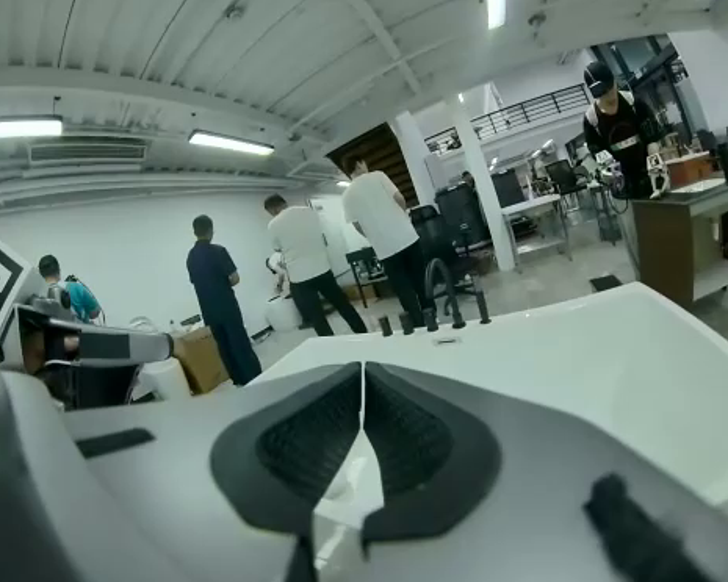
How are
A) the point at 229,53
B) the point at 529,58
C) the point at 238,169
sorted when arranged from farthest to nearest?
1. the point at 238,169
2. the point at 529,58
3. the point at 229,53

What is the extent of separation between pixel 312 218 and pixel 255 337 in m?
2.649

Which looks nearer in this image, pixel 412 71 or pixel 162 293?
pixel 412 71

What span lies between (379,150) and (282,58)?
267.5 centimetres

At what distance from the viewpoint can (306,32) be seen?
4.133 ft

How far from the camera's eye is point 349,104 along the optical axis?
8.759 ft

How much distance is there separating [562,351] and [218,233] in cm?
416.5

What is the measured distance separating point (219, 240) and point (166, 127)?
188.0 centimetres

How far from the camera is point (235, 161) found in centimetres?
325.2

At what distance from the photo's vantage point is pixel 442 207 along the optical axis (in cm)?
326.9

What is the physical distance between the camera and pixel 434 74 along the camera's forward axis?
2.341 meters

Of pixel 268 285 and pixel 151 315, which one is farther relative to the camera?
pixel 268 285

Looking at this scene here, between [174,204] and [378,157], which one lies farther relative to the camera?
[378,157]

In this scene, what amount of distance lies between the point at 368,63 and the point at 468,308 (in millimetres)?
2941

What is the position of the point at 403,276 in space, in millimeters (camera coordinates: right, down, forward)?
(329, -121, 1971)

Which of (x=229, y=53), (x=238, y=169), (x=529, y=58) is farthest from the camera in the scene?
(x=238, y=169)

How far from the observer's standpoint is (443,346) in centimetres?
82.3

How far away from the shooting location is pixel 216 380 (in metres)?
2.340

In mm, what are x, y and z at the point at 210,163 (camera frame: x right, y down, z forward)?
(-2459, -1927, 2985)

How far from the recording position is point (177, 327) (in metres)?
2.487

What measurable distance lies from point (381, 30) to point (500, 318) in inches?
95.63

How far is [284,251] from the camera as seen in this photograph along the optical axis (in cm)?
196.3

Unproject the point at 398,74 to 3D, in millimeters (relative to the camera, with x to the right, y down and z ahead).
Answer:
(452, -2735, 2224)
